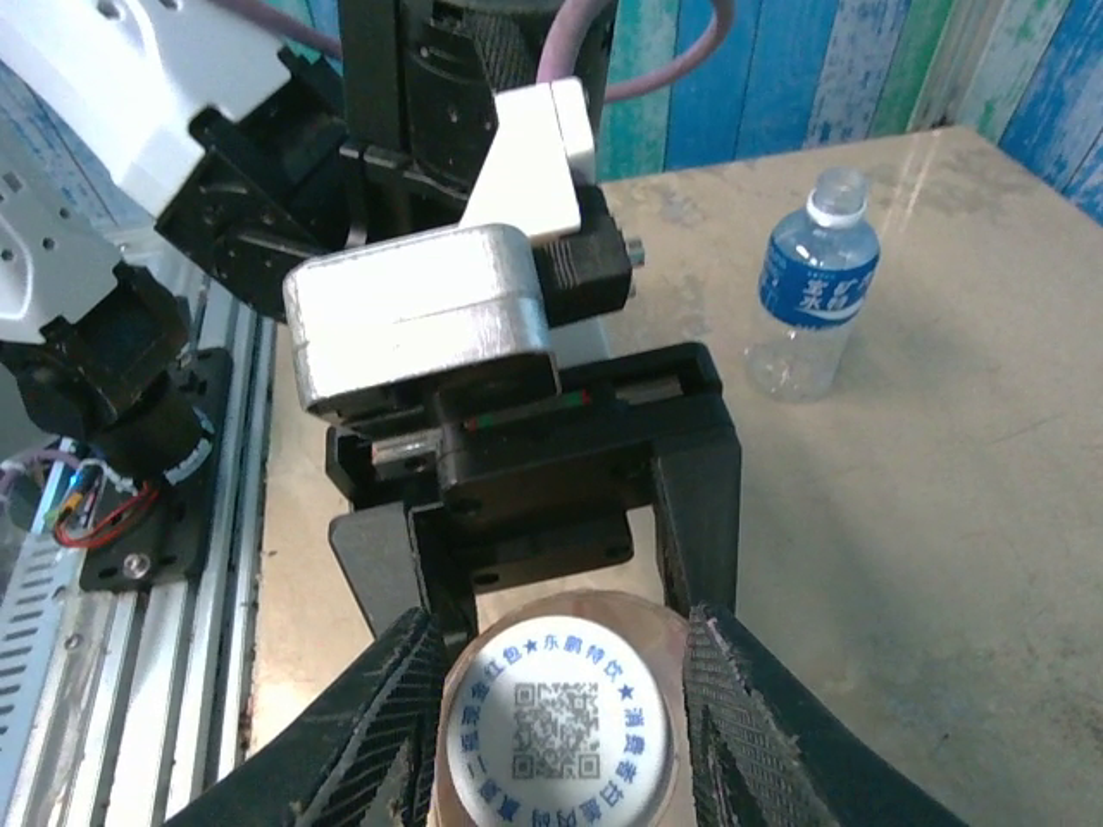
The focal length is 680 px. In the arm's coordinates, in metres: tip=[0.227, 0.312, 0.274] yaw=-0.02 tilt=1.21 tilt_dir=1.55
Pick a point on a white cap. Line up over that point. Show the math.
White cap: pixel (555, 750)
Where the gripper would land: (562, 639)
Offset right in the image ≈ -0.001 m
Offset up in the image ≈ -0.015 m
Image right, in the arm's axes = (cos(yaw), sin(yaw)) = (cos(-0.02), sin(-0.02)) = (1.000, -0.020)
Image up, in the arm's axes = (-sin(yaw), cos(yaw)) = (0.020, 1.000)
Move = offset right × image right + offset up × image up = -0.001 × (1.000, -0.020) + (-0.015) × (0.020, 1.000) = (-0.001, -0.015) m
Goal = tip + move = (0.227, 0.312) + (-0.001, -0.015) = (0.226, 0.297) m
Length of the move = √((-0.001)² + (-0.015)²) = 0.015 m
Lined up before moving (within 0.02 m)? 0.015 < 0.02, so yes
